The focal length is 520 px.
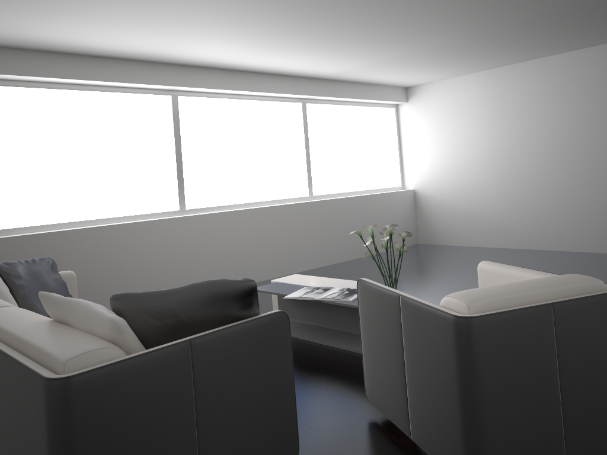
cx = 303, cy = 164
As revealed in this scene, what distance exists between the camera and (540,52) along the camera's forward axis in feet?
21.0

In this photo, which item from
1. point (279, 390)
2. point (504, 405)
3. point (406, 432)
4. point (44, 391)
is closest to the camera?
point (44, 391)

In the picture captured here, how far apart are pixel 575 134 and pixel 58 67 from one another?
5.91m

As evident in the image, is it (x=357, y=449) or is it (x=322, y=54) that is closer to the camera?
(x=357, y=449)

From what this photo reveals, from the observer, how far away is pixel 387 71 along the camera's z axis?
6877 mm

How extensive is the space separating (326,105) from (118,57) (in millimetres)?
3190

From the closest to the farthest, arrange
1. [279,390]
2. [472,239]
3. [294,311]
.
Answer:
[279,390] < [294,311] < [472,239]

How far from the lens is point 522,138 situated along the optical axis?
275 inches

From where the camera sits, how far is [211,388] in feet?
5.95

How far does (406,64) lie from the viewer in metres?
6.55

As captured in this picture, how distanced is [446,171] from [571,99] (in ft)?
6.62

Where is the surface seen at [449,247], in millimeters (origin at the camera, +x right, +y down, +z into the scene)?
(2155, 1217, 7698)

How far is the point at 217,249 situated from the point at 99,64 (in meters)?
2.30

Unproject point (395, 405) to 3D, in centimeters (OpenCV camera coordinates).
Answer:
(40, 105, 229)

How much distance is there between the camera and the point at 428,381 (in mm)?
1995

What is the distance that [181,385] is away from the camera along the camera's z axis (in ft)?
5.69

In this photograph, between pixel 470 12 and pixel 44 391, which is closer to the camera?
pixel 44 391

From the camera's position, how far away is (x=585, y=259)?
5.99 meters

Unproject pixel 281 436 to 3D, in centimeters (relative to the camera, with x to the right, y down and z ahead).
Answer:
(-9, 105, 202)

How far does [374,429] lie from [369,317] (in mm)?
497

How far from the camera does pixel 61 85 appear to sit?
16.5 feet

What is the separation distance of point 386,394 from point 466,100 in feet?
19.4

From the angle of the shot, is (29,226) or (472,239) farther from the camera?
(472,239)
